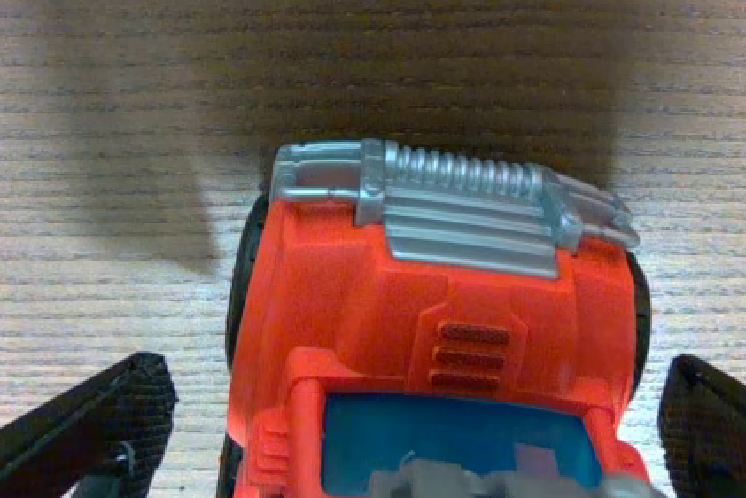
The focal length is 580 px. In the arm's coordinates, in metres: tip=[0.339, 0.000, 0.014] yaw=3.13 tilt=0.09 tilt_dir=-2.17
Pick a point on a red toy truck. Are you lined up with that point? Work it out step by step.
Red toy truck: pixel (442, 312)
Where the gripper would land: (397, 296)
Error right in the picture: about 0.004 m
Error up in the picture: about 0.025 m, after correcting for the viewing angle (in raw pixels, the point is below the landing spot)
Picture right, in the arm's axes = (cos(yaw), sin(yaw)) = (cos(3.13), sin(3.13)) = (-1.000, 0.012)
Picture up, in the arm's axes = (-sin(yaw), cos(yaw)) = (-0.012, -1.000)
Move = error right * picture right + error up * picture up = 0.004 * (-1.000, 0.012) + 0.025 * (-0.012, -1.000) = (-0.004, -0.025) m
Target = tip + move = (0.339, 0.000) + (-0.004, -0.025) = (0.335, -0.025) m
Length of the move = sqrt((-0.004)^2 + (-0.025)^2) = 0.025 m
Lined up (within 0.02 m)? 0.025 >= 0.02, so no
